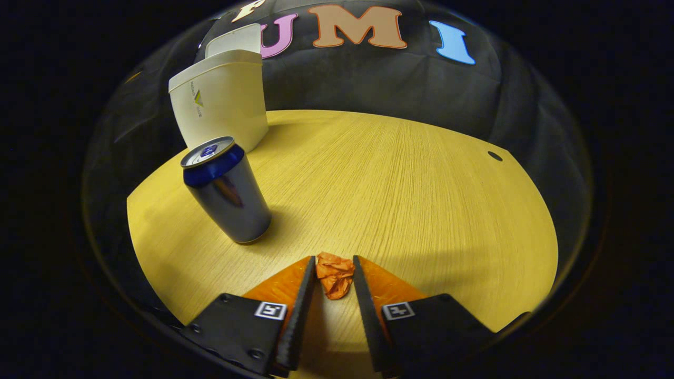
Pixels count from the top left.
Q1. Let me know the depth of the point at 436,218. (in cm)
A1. 17.3 cm.

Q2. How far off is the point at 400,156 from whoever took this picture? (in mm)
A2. 276 mm.

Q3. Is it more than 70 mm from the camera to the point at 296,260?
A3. Yes.

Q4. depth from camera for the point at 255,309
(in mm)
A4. 62 mm.

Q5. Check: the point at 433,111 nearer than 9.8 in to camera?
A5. No.

